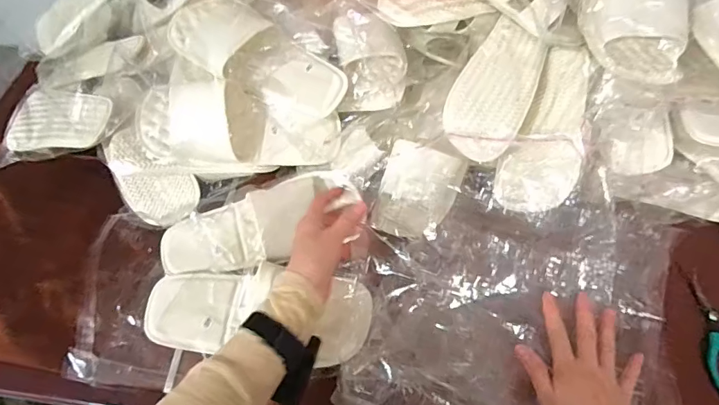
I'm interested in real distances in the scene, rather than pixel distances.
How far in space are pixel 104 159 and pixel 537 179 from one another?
59.2 cm

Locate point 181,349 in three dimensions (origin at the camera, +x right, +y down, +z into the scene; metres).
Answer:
(-0.213, 0.174, 0.548)

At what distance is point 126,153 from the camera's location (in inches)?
24.51

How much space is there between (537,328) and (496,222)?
0.426 ft

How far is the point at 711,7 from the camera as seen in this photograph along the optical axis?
0.478 meters

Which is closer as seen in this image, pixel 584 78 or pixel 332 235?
pixel 332 235

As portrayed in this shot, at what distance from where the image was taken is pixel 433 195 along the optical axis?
589 mm

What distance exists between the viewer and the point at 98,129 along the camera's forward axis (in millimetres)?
616

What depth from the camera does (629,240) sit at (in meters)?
0.556

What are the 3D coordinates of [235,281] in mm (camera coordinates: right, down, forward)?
(-156, 98, 572)

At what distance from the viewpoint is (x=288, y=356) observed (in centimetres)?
44.8

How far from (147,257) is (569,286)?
0.540 meters

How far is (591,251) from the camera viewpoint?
0.538m

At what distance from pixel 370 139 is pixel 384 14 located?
0.174m

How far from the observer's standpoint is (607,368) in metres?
0.479

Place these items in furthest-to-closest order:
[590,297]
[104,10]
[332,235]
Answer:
[104,10]
[590,297]
[332,235]

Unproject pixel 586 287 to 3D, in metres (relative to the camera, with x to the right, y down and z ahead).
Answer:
(0.263, 0.097, 0.533)

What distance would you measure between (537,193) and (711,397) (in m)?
0.283

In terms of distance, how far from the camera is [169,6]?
65.4 cm

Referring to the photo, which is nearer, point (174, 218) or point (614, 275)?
point (614, 275)

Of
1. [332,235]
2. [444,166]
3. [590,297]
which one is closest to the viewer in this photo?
[332,235]

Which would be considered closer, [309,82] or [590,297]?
[590,297]

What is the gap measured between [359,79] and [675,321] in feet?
1.612
